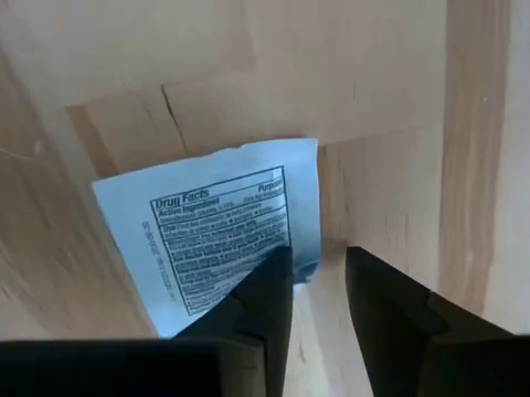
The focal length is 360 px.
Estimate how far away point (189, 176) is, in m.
0.093
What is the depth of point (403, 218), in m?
0.105
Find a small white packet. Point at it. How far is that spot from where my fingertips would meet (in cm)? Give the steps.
Where the fingertips would meet: pixel (325, 259), depth ≈ 10.9 cm
Small white packet: pixel (202, 213), depth ≈ 9.8 cm
Ahead = object depth - fingertip depth = 9.8 - 10.9 = -1.1 cm
Right of the fingertips ≈ -3.5 cm
Down from the fingertips ≈ -1.4 cm
Distance = sqrt(ahead^2 + right^2 + down^2) = sqrt((-1.1)^2 + (-3.5)^2 + (-1.4)^2) = 3.9 cm
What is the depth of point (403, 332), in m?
0.065
